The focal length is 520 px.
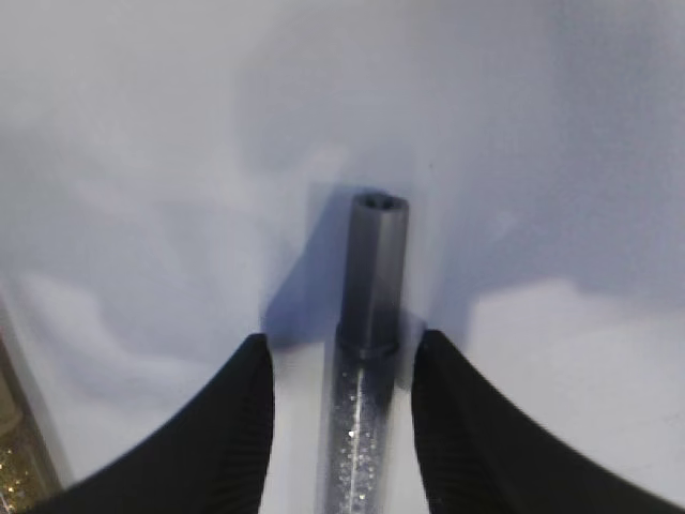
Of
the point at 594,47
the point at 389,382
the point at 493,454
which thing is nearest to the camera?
the point at 493,454

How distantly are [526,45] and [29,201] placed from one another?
4.16 inches

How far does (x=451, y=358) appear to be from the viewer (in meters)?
0.102

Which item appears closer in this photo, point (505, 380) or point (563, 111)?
point (563, 111)

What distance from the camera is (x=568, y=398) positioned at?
0.124 metres

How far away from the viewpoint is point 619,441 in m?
0.127

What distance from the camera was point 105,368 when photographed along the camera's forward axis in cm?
13.0

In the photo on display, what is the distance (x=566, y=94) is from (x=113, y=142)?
3.50 inches

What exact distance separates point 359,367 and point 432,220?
0.114 feet

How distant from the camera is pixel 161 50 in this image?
0.329ft

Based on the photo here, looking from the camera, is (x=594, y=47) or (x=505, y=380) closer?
(x=594, y=47)

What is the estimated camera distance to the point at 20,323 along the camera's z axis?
12.6 centimetres

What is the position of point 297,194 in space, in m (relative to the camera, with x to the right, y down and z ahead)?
(-0.010, -0.009, 0.109)

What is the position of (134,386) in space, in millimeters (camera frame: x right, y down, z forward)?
(-52, 37, 131)

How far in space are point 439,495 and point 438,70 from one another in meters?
0.078

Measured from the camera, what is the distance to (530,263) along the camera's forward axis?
111 millimetres

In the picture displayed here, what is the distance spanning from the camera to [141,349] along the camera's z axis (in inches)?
4.99

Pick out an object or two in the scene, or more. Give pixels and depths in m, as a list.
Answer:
- silver glitter glue stick [364,428]: 0.119 m
- white table [151,162]: 0.109 m
